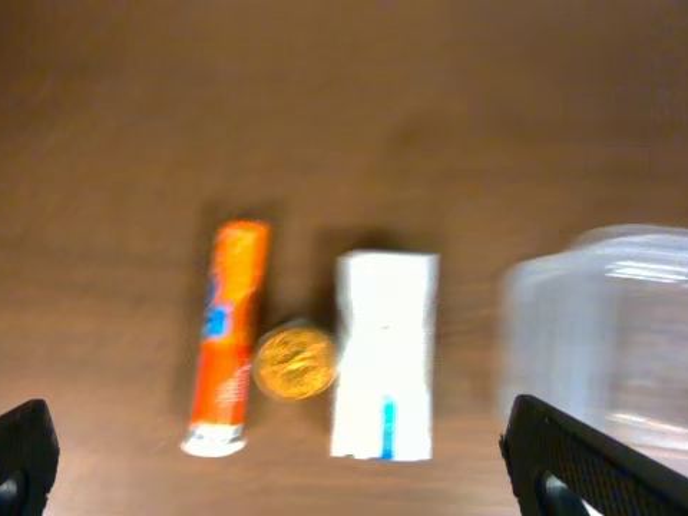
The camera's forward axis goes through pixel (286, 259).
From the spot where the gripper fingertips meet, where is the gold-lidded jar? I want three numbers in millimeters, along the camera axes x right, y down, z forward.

[5, 29, 168]

